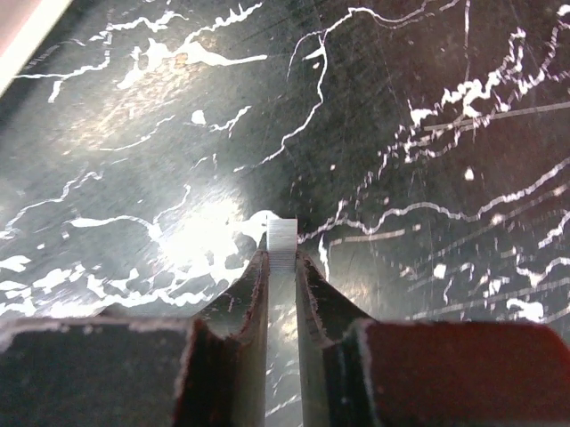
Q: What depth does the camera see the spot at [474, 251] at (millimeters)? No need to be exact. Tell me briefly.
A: Looking through the camera, the spot at [474, 251] is about 170 mm away.
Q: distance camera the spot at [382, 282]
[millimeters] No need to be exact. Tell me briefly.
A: In this image, the depth of the spot at [382, 282] is roughly 174 mm.
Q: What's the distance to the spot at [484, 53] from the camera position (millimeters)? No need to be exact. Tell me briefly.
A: Seen from the camera, the spot at [484, 53] lies at a depth of 148 mm.
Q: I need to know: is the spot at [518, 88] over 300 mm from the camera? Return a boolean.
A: false
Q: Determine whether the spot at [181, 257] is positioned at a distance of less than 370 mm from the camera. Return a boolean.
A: true
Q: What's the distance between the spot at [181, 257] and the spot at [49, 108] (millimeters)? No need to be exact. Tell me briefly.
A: The distance from the spot at [181, 257] to the spot at [49, 108] is 88 mm.
